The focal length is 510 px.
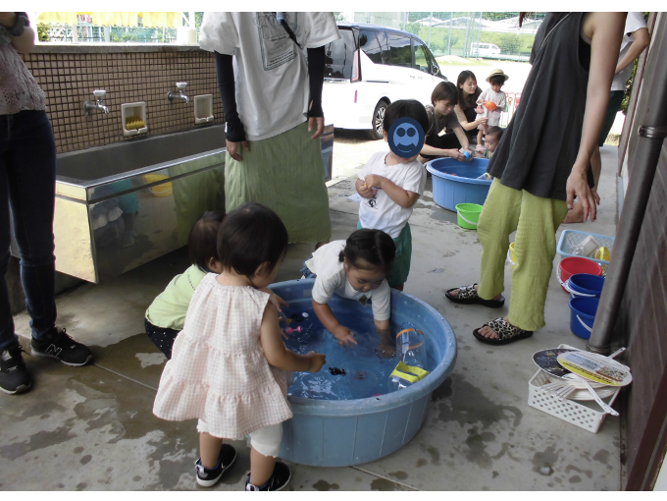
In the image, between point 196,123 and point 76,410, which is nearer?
point 76,410

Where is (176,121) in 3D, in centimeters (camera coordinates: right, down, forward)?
(-114, -93, 373)

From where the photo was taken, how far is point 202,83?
154 inches

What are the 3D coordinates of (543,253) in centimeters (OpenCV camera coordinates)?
(89, 1, 218)

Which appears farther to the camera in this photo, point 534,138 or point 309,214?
point 309,214

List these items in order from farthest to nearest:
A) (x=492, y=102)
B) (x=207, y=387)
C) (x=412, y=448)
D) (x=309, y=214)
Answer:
(x=492, y=102), (x=309, y=214), (x=412, y=448), (x=207, y=387)

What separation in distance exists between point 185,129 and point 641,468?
343 centimetres

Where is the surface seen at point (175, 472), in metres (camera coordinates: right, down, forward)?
(-0.52, 0.72, 1.68)

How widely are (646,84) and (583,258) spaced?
2608 mm

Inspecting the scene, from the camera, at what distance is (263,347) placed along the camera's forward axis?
140cm

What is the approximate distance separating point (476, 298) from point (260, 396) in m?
1.70

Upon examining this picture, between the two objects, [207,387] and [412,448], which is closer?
[207,387]

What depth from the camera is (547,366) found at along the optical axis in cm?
201

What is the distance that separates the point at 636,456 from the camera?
1503 mm

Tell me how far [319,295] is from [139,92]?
2.16 m

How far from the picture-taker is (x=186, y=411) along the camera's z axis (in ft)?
4.91

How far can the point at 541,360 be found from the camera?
2052 millimetres

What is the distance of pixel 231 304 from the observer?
4.50 feet

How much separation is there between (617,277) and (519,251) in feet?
1.32

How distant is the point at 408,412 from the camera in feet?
5.46

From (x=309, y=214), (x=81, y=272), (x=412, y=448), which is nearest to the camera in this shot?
(x=412, y=448)

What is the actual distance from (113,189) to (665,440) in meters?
2.27

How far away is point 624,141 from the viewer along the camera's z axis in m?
6.14
